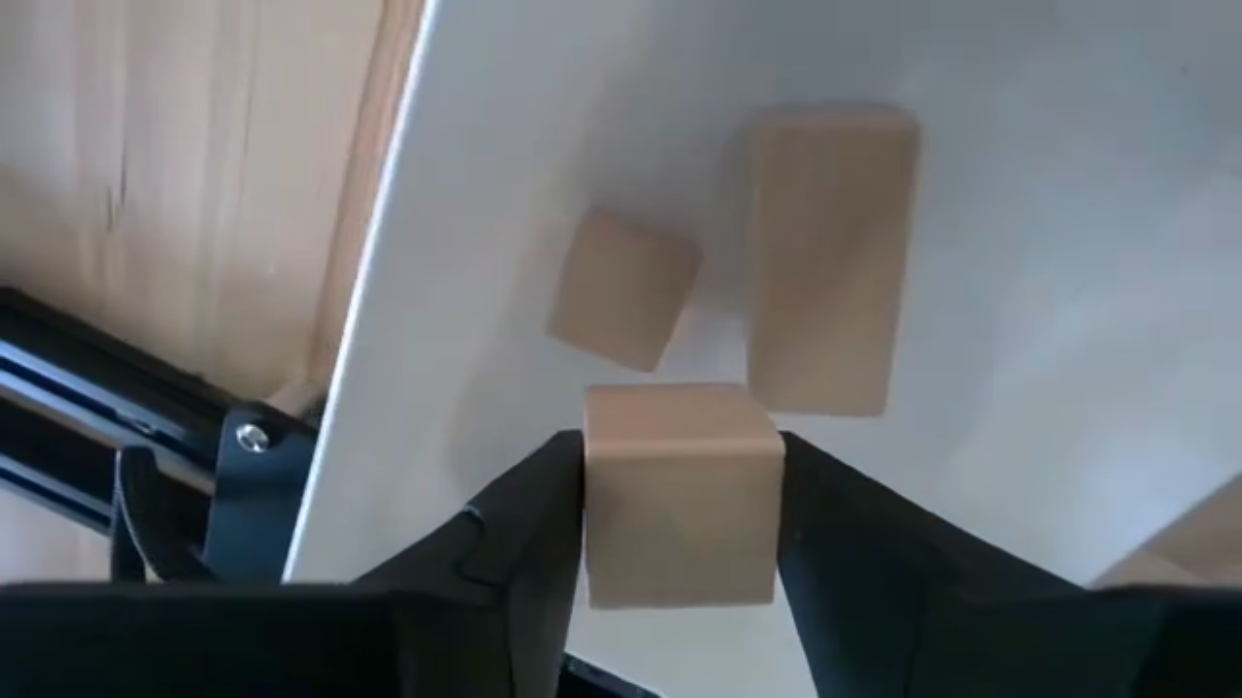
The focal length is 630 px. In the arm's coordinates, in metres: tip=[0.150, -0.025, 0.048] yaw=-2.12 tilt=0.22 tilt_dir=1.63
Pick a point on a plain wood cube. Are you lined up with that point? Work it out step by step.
Plain wood cube: pixel (678, 491)
Spot straight below the gripper: (683, 464)
Error right in the image: about 0.000 m
Error up in the image: about 0.007 m, ignoring height (the point only appears below the landing spot because of the viewpoint)
Image right, in the arm's axes = (cos(yaw), sin(yaw)) = (cos(-2.12), sin(-2.12)) = (-0.522, -0.853)
Image up, in the arm's axes = (-sin(yaw), cos(yaw)) = (0.853, -0.522)
Move = error right * image right + error up * image up = 0.000 * (-0.522, -0.853) + 0.007 * (0.853, -0.522) = (0.006, -0.004) m
Goal = tip + move = (0.150, -0.025) + (0.006, -0.004) = (0.156, -0.029) m
Length of the move = sqrt(0.006^2 + (-0.004)^2) = 0.007 m
Lined up (within 0.02 m)? 0.007 < 0.02, so yes
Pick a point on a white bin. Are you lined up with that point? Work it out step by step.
White bin: pixel (1050, 231)
Spot straight below the gripper: (683, 464)
Error right in the image: about 0.076 m
Error up in the image: about 0.027 m
Image right, in the arm's axes = (cos(yaw), sin(yaw)) = (cos(-2.12), sin(-2.12)) = (-0.522, -0.853)
Image up, in the arm's axes = (-sin(yaw), cos(yaw)) = (0.853, -0.522)
Move = error right * image right + error up * image up = 0.076 * (-0.522, -0.853) + 0.027 * (0.853, -0.522) = (-0.017, -0.079) m
Goal = tip + move = (0.150, -0.025) + (-0.017, -0.079) = (0.133, -0.104) m
Length of the move = sqrt((-0.017)^2 + (-0.079)^2) = 0.081 m
Lined up (within 0.02 m)? 0.081 >= 0.02, so no
